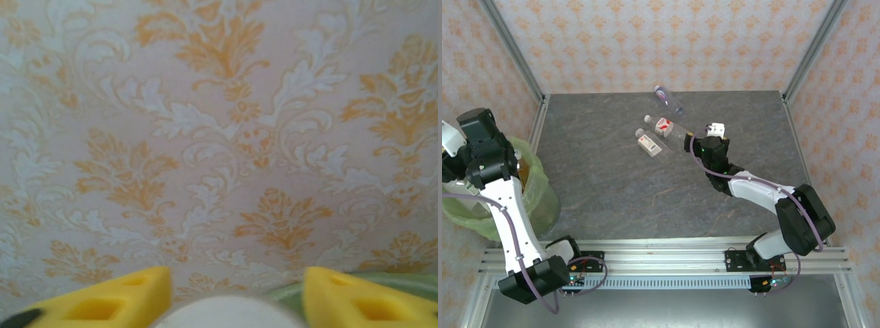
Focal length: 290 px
Give me the fingertip distance to the bin at (415,284). Answer: About 6 inches
